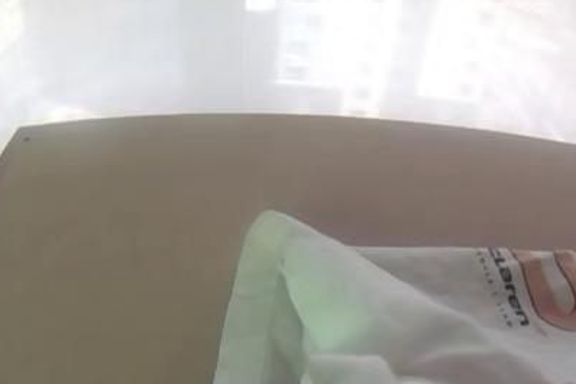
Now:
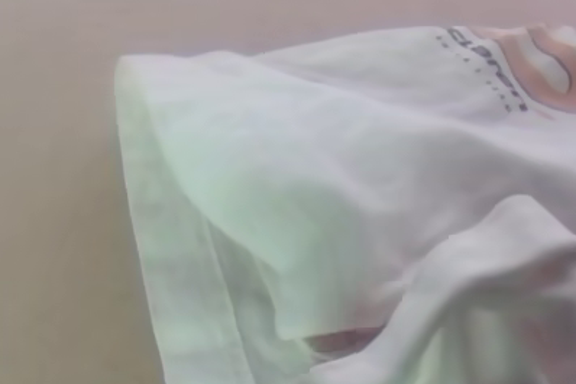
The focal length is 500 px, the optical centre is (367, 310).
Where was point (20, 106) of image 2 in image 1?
[139, 318]
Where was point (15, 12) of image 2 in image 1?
[131, 204]
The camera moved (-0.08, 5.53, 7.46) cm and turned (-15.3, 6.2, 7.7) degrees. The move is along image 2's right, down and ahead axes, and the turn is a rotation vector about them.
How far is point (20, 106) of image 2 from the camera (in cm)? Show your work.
Same point in image 1: (139, 318)
Lens distortion: too large to triangulate
Depth by eye ≈ 19.3 cm
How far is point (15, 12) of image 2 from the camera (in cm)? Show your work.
Same point in image 1: (131, 204)
Lens distortion: too large to triangulate
Depth by eye ≈ 22.2 cm
